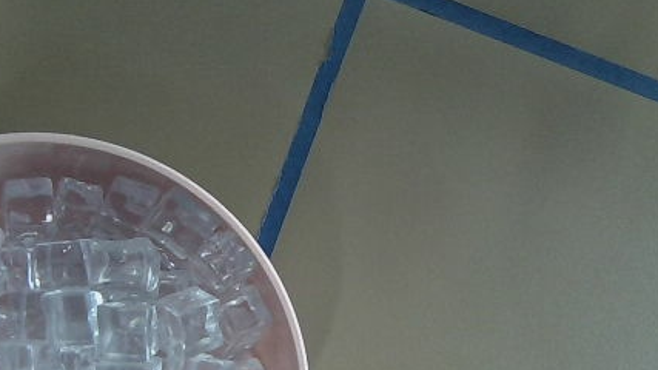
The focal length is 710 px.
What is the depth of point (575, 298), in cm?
36.9
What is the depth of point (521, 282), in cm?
36.8
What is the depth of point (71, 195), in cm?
31.1
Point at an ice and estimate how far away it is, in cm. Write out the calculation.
Location: (30, 199)
Edge pixels: (26, 179), (29, 238)
Apparent size = sqrt((29 - 26)^2 + (238 - 179)^2) = 59 px
Actual size: about 2.5 cm
Depth = focal length * actual size / apparent size = 710 * 2.5 / 59 = 30.1 cm
